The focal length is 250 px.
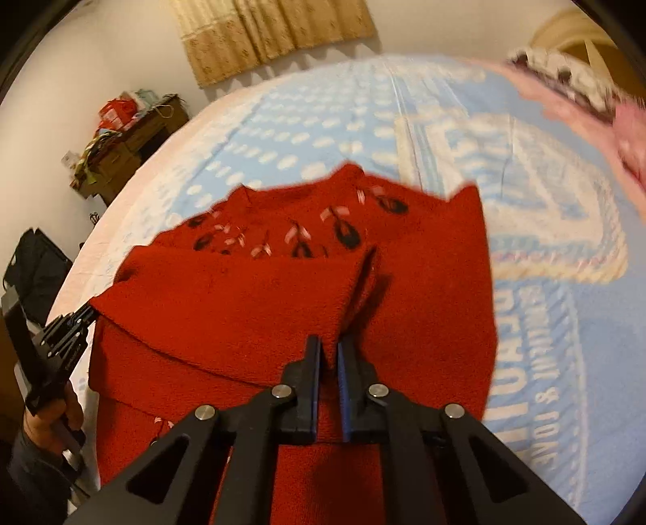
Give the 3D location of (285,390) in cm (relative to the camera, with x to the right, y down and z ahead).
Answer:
(-1.3, 3.7, 7.5)

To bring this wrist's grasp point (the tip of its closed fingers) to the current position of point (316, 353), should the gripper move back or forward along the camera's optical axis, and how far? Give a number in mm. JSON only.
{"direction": "back", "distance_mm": 28}

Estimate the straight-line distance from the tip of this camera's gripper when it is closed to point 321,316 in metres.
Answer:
0.02

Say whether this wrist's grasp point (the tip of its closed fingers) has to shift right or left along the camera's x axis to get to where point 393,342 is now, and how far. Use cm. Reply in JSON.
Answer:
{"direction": "right", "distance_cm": 3.4}

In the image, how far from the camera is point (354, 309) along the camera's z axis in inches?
5.30

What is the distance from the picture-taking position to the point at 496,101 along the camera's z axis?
308 mm

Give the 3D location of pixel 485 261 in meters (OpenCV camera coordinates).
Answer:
(0.101, -0.010, 0.133)

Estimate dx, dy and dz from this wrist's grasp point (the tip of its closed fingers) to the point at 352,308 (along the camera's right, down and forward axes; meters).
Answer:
(0.014, -0.020, 0.006)

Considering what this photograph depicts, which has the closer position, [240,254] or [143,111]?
[240,254]

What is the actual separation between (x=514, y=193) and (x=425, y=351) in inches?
7.84

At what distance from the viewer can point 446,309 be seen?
124mm

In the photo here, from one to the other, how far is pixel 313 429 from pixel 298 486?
0.08 meters

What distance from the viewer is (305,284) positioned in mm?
168

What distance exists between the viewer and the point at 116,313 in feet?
0.67

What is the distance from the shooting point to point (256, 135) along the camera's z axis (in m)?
0.42

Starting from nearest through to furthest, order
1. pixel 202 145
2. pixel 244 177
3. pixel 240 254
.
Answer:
pixel 240 254, pixel 244 177, pixel 202 145

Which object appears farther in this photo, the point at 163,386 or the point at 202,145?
the point at 202,145

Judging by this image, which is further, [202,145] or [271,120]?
[202,145]

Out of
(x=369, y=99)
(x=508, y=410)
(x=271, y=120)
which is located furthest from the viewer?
(x=271, y=120)

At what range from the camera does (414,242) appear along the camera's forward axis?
0.574 ft

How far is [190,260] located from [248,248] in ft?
0.21

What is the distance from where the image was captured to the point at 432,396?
105mm

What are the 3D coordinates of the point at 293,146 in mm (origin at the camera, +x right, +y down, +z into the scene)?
(-49, -200, 338)

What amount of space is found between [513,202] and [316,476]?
0.897 feet

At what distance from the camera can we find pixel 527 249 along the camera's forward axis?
0.15 meters

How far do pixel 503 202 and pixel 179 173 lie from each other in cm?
58.7

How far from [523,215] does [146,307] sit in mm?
377
